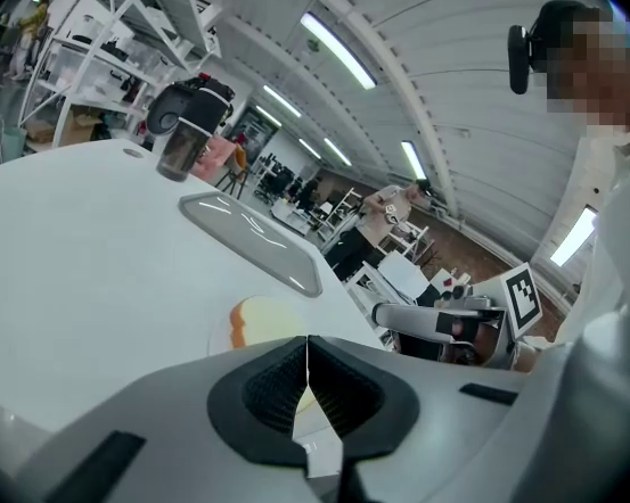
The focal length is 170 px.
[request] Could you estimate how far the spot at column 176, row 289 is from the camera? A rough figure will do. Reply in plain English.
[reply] It's about 0.16 m away.
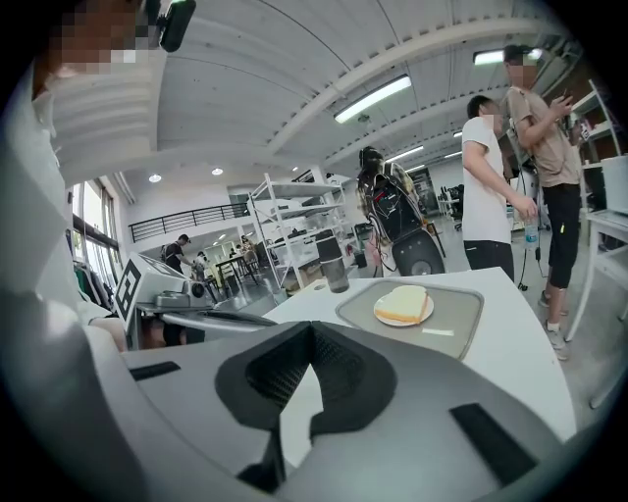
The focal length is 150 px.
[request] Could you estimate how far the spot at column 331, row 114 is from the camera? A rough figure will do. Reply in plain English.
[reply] It's about 2.15 m away.
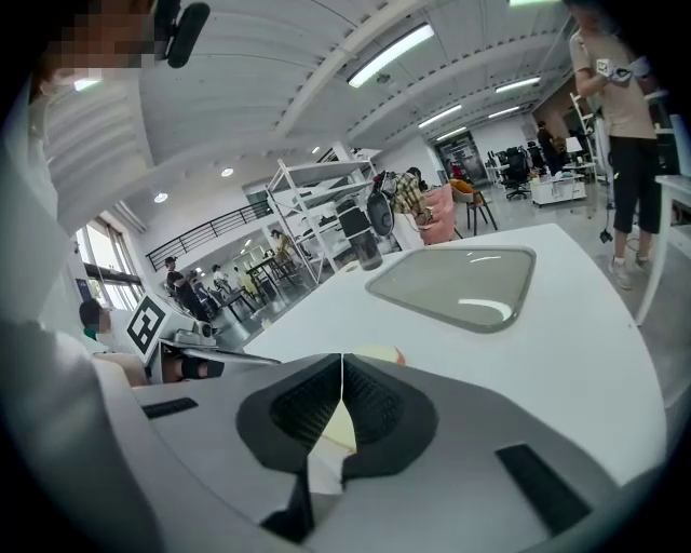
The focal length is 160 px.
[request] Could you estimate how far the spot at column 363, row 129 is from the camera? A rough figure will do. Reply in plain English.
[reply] It's about 3.13 m away.
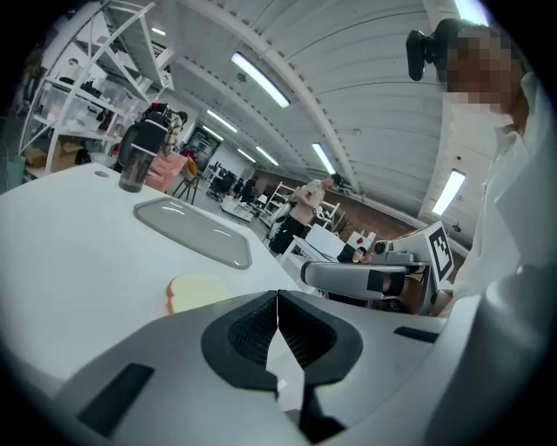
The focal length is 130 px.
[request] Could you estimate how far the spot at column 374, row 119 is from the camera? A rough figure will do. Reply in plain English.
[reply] It's about 1.48 m away.
